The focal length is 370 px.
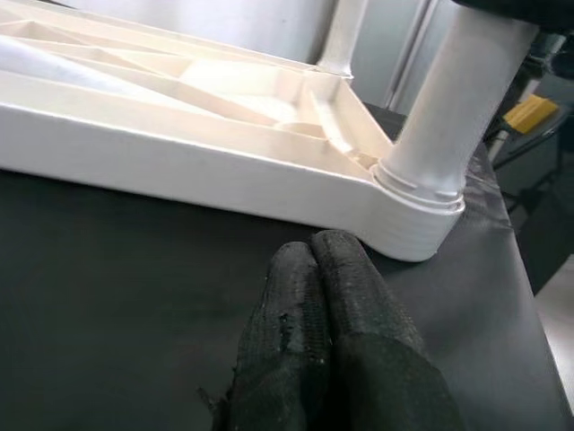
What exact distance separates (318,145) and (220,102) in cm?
9.1

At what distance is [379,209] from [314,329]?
15.1 centimetres

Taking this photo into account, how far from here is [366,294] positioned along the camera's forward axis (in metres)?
0.065

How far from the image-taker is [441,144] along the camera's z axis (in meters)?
0.189

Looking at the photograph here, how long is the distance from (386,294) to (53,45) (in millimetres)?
335

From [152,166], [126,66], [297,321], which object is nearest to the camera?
[297,321]

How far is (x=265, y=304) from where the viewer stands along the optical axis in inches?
2.60

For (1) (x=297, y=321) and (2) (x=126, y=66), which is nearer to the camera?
(1) (x=297, y=321)

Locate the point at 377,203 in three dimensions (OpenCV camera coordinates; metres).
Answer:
(0.048, -0.007, 0.202)

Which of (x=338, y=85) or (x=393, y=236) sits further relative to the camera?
(x=338, y=85)

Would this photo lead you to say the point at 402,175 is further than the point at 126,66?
No

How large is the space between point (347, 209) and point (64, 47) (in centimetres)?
26.8

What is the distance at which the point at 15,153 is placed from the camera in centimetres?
18.1

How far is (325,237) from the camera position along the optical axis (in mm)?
86

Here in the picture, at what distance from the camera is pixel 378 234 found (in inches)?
7.26

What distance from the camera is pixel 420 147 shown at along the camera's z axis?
7.63 inches

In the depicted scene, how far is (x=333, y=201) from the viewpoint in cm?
18.3

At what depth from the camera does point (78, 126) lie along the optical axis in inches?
7.11

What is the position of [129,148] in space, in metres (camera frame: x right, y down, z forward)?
(-0.080, -0.034, 0.182)

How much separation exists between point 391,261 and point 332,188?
0.047 meters

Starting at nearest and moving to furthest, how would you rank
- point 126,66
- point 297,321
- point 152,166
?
point 297,321
point 152,166
point 126,66

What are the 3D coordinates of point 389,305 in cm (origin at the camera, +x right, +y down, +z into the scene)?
(1.7, 1.5, 6.3)

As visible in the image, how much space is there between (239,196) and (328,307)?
125 millimetres
